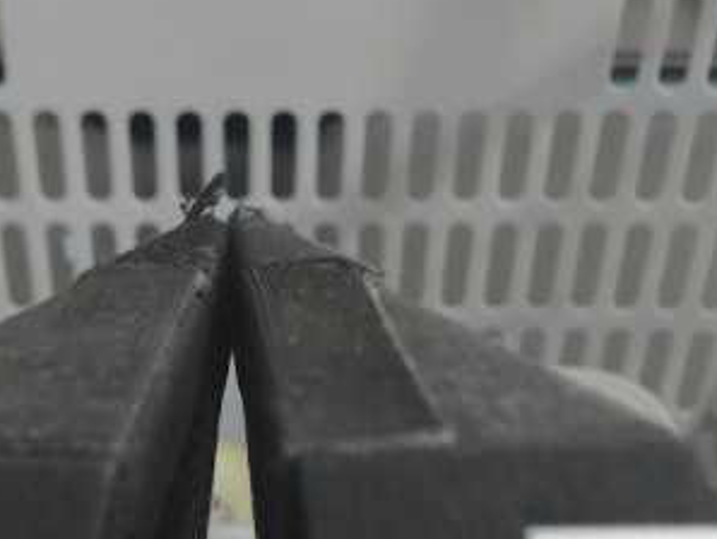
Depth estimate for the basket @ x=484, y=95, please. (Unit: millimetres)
476 mm
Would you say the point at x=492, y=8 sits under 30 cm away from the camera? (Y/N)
N
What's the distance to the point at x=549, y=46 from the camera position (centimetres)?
46.8 cm
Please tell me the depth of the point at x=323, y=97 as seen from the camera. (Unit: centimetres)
46.8 cm
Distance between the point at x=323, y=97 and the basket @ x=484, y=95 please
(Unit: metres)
0.050 m
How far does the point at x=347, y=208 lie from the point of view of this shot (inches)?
19.7 in
